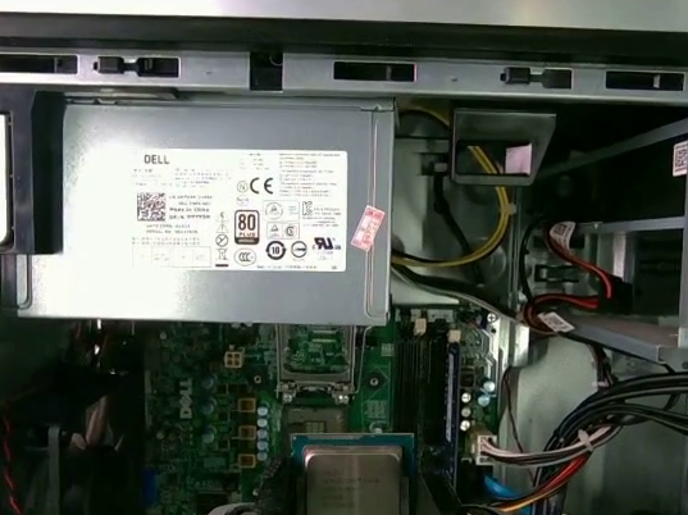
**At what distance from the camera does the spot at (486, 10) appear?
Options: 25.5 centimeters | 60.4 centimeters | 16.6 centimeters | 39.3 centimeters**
16.6 centimeters

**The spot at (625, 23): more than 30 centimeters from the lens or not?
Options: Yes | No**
No

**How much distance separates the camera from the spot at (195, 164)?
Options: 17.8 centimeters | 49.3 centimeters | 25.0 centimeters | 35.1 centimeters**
17.8 centimeters

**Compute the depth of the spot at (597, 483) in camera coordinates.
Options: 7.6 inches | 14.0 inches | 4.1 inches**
14.0 inches

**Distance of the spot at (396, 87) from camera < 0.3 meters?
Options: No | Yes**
Yes

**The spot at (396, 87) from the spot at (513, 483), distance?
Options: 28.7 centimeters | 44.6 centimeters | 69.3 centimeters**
28.7 centimeters

